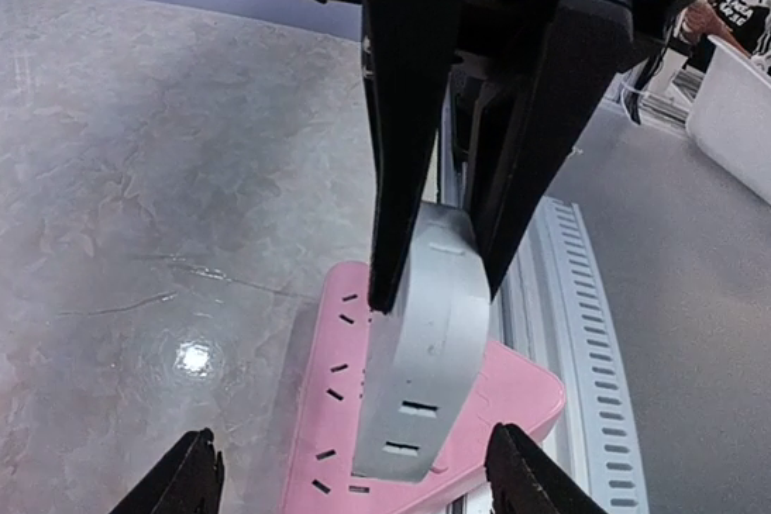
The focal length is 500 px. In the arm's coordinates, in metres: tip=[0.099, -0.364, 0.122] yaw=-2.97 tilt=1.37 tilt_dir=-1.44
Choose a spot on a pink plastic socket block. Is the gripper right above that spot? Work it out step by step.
Pink plastic socket block: at (333, 507)
Spot straight below the gripper: (351, 452)
Error right in the image ≈ 0.010 m (measured parallel to the ground, though from here the point appears left of the landing spot)
Error up in the image ≈ 0.015 m (measured parallel to the ground, though from here the point appears below the landing spot)
Image right, in the arm's axes = (cos(yaw), sin(yaw)) = (cos(-2.97), sin(-2.97)) = (-0.985, -0.171)
Image up, in the arm's axes = (-sin(yaw), cos(yaw)) = (0.171, -0.985)
Move = error right × image right + error up × image up = 0.010 × (-0.985, -0.171) + 0.015 × (0.171, -0.985) = (-0.007, -0.016) m
New position = tip + move = (0.099, -0.364) + (-0.007, -0.016) = (0.092, -0.380) m
Length of the move = √((-0.007)² + (-0.016)²) = 0.017 m
Lined up (within 0.02 m)? 0.017 < 0.02, so yes
